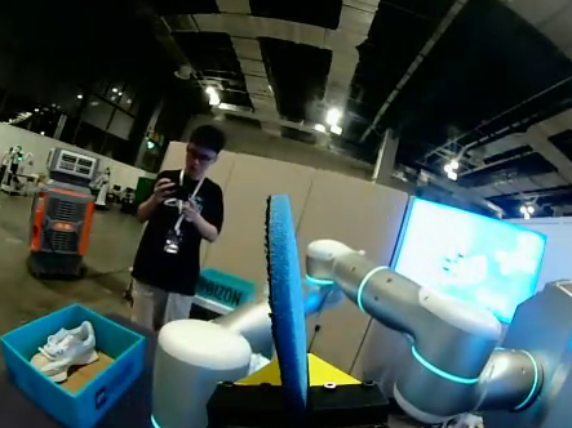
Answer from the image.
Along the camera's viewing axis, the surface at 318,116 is six hundred twenty-five centimetres out.
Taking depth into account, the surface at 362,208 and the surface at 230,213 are one hundred seventeen centimetres apart.
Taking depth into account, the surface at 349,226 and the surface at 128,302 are two hundred sixty centimetres apart.
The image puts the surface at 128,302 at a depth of two hundred seventy-one centimetres.
